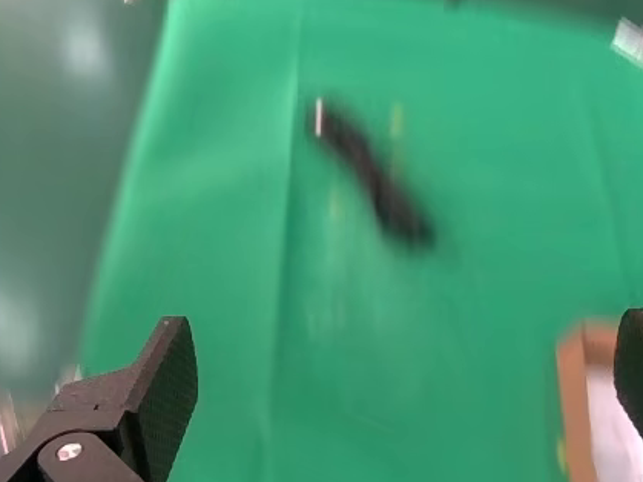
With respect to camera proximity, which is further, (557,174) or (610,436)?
(557,174)

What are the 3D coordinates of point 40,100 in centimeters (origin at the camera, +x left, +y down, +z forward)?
(26.1, -12.9, 65.1)

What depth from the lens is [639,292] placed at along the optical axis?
628 mm

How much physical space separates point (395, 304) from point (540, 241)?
6.77 inches

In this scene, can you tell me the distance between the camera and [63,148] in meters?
0.623

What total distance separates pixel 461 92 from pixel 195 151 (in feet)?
0.992

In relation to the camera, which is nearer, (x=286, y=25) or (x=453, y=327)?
(x=453, y=327)

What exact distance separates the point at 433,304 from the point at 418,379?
76 mm

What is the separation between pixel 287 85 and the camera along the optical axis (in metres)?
0.715

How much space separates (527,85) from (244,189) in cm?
36.6

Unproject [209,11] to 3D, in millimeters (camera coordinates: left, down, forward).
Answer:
(120, -248, 758)

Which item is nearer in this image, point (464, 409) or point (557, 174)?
point (464, 409)

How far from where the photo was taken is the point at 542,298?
60.9cm

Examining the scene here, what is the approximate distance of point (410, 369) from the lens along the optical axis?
549mm

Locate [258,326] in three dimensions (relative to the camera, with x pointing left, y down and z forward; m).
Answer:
(0.051, 0.071, 0.551)

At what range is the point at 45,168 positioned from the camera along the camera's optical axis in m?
0.609

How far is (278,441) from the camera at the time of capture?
19.66 inches

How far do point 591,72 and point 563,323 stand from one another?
36.3 centimetres

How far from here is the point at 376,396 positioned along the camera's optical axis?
1.744 ft

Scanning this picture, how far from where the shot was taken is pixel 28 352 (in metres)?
0.510

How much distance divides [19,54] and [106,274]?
26.5cm
